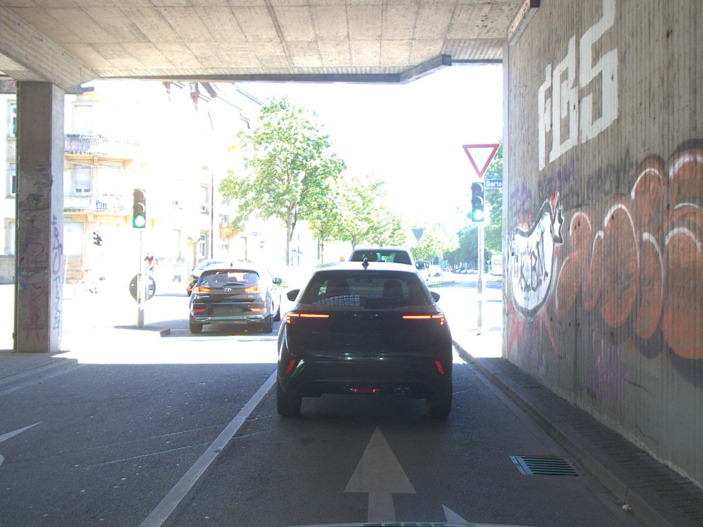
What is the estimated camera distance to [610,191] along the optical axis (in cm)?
649

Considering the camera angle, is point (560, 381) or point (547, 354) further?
point (547, 354)

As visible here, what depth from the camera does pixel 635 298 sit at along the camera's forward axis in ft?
19.2

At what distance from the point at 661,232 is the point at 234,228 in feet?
163

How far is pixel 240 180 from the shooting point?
173ft

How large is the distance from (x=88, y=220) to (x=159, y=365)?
35.6 metres

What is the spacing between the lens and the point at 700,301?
4726mm

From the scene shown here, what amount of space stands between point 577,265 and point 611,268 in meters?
1.08

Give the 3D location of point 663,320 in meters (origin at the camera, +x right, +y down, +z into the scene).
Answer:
(2.38, 0.41, 5.32)

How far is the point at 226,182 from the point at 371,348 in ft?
154

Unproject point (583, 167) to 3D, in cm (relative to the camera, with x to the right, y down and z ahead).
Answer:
(241, -95, 726)

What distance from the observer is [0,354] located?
35.8ft

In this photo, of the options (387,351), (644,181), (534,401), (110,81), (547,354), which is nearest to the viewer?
(644,181)

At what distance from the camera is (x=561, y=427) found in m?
6.61

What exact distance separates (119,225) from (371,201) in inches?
1282

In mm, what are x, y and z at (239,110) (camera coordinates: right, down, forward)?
(-9581, -12485, 61163)

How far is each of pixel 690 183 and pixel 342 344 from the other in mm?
3213

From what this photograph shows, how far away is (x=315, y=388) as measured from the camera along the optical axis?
6.46 m

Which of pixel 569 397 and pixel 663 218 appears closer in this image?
pixel 663 218

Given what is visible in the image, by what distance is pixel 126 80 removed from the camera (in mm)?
13294

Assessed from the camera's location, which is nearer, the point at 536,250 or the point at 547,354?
the point at 547,354

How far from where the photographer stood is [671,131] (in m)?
5.20

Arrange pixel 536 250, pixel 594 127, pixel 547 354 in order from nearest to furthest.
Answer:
1. pixel 594 127
2. pixel 547 354
3. pixel 536 250
